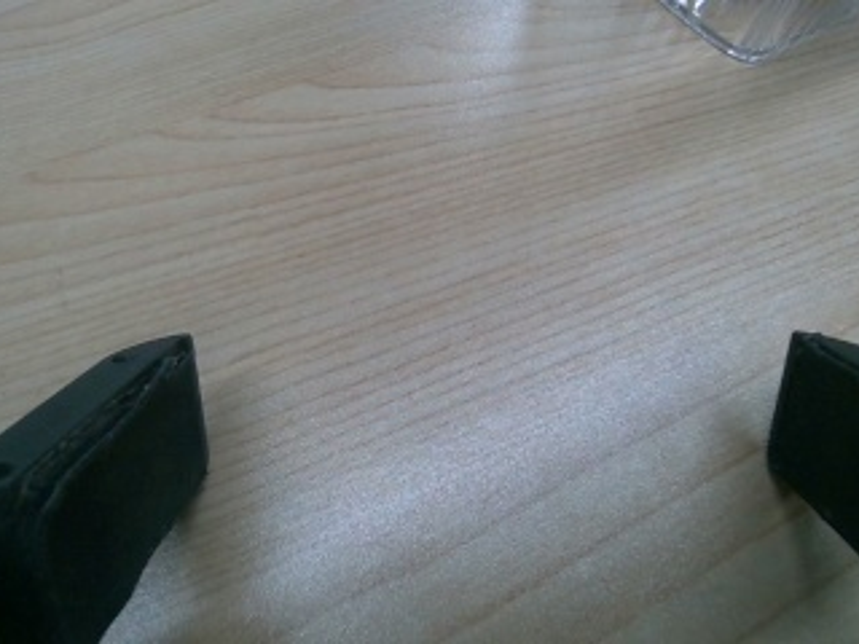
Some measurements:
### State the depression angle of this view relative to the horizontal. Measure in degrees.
65

